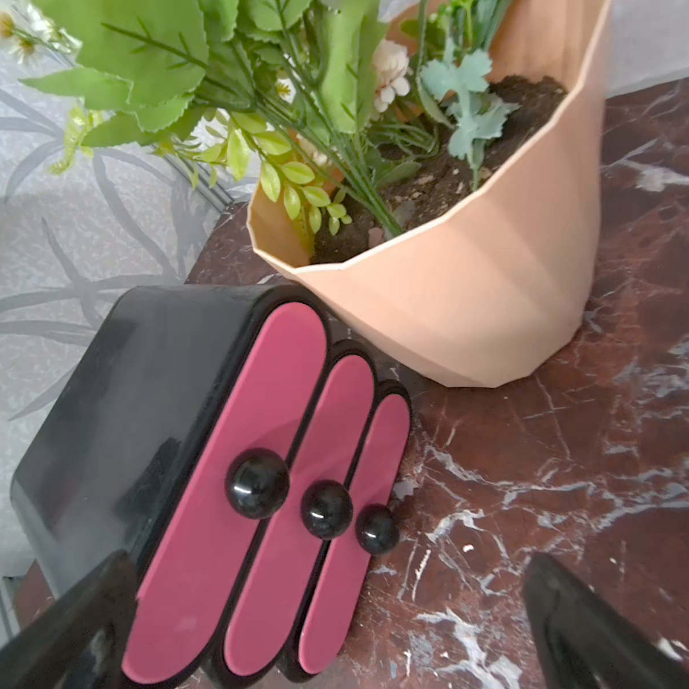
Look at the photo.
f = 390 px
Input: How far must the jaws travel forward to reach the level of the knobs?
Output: 7.1 centimeters.
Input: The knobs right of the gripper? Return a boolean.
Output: False
